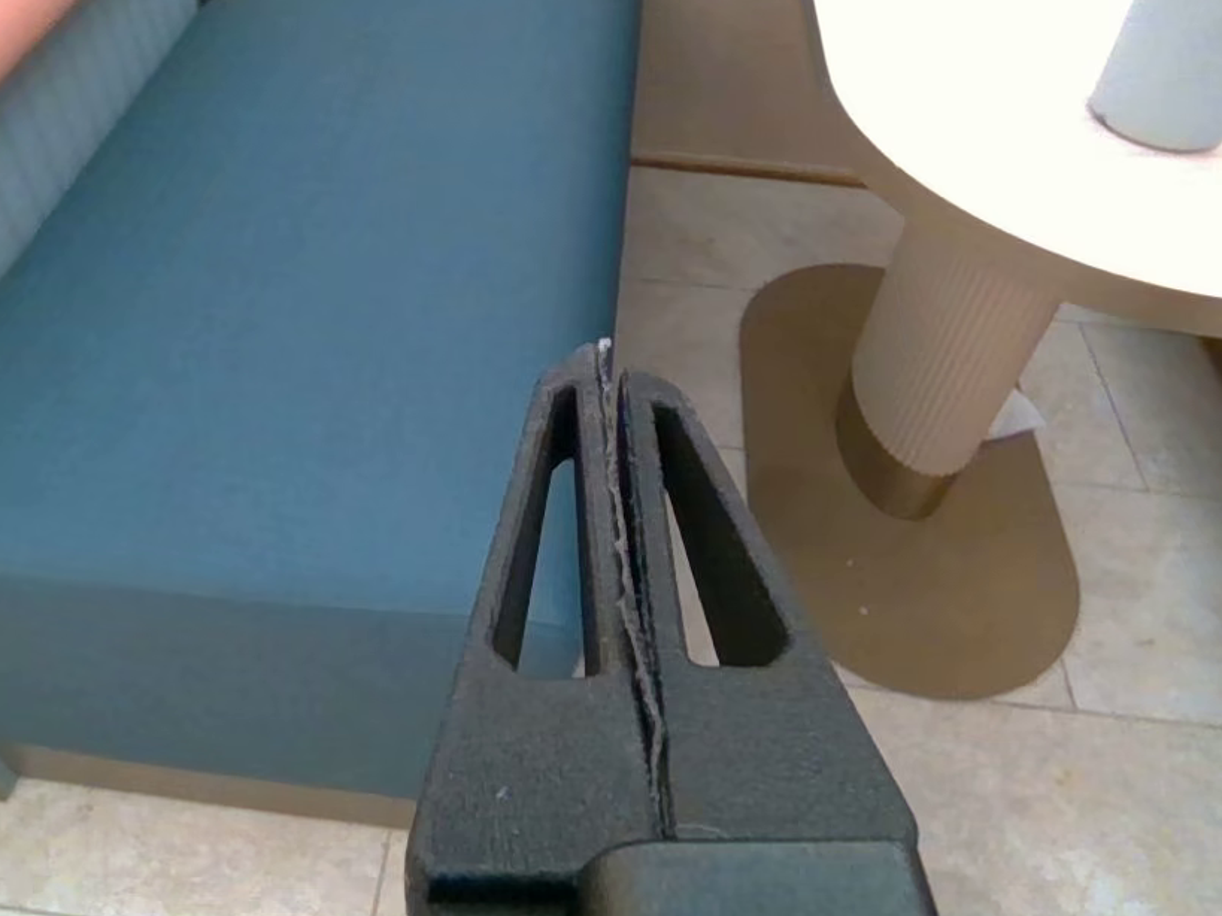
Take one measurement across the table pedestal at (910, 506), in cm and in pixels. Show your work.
Physical size: about 48.5 cm
Edges: (891, 265), (925, 696)
Apparent size = sqrt((925 - 891)^2 + (696 - 265)^2) = 432 px
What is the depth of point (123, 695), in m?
0.748
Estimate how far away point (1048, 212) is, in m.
0.406
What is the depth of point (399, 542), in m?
0.630
